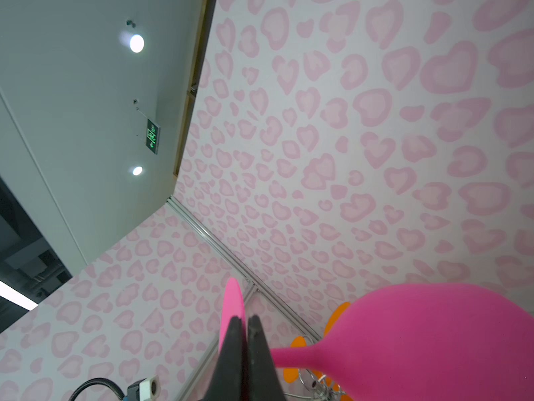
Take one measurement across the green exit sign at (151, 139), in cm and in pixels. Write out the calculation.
Physical size ≈ 27.4 cm
Endpoints: (151, 150), (153, 122)
Size in the image = sqrt((153 - 151)^2 + (150 - 122)^2) = 28 px
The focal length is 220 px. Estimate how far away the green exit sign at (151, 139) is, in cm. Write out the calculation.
Depth = focal length * physical size / size in the image = 220 * 27.4 / 28 = 215.3 cm
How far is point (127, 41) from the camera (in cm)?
165.4
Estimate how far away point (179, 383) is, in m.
0.77
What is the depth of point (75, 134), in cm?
176.3
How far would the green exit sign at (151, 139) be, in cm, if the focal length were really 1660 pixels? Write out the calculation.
Depth = focal length * physical size / size in the image = 1660 * 27.4 / 28 = 1624.4 cm
